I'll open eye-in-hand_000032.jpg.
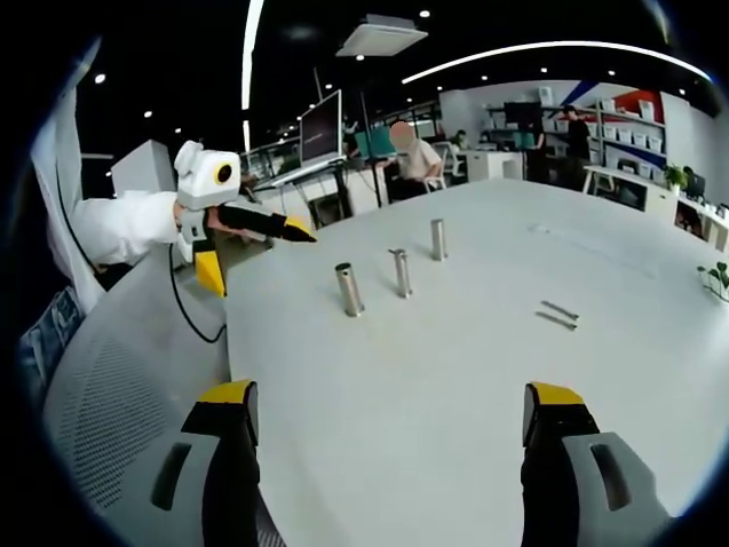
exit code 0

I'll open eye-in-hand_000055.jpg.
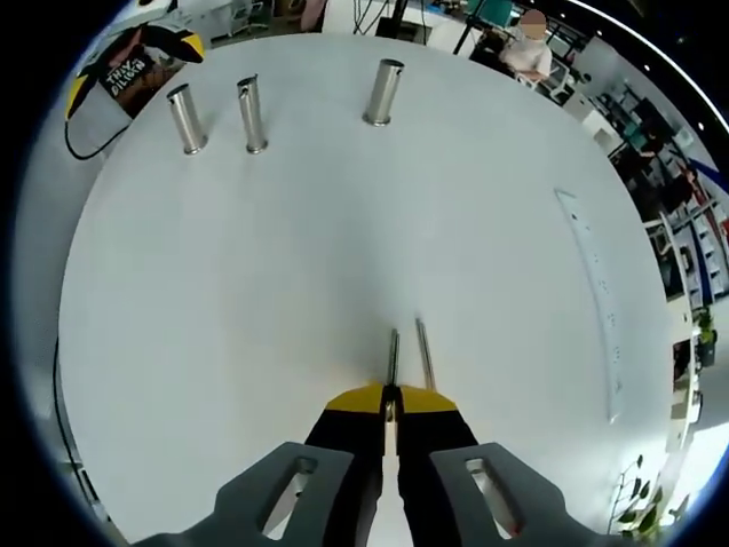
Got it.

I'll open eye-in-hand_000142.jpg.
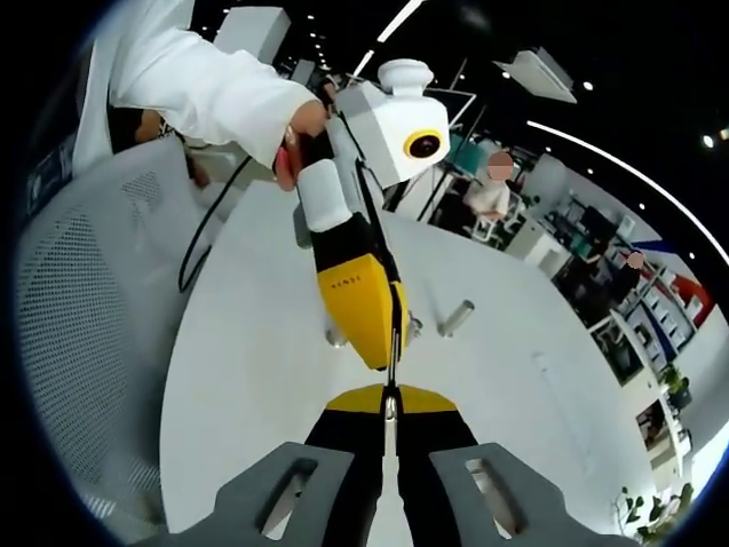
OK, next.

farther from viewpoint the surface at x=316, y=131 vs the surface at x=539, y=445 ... The surface at x=539, y=445.
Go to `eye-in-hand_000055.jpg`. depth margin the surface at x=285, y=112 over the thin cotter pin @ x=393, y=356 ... 59 millimetres.
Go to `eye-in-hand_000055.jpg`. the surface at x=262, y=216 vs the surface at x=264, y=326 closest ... The surface at x=264, y=326.
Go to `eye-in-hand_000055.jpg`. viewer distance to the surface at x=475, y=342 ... 137 millimetres.
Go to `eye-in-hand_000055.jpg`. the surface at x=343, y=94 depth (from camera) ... 209 millimetres.
